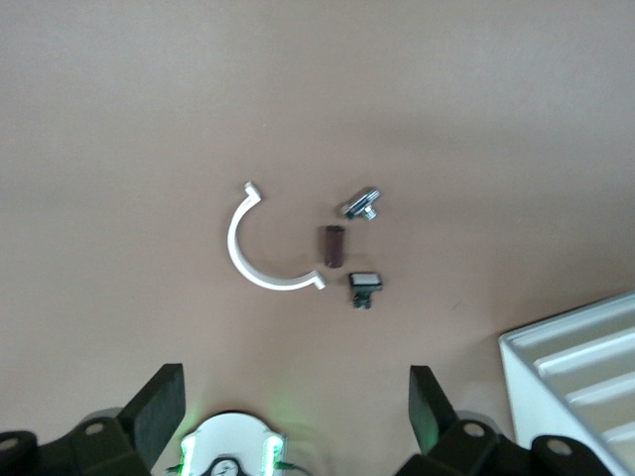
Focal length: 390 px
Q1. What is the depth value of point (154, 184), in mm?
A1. 545 mm.

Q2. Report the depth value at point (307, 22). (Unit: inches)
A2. 19.0 in.

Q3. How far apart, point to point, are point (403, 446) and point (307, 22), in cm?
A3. 79.9 cm.

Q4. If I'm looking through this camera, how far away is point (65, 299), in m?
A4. 0.601 m.

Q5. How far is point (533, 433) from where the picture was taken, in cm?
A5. 69.2 cm.

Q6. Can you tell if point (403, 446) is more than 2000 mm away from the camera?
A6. No.

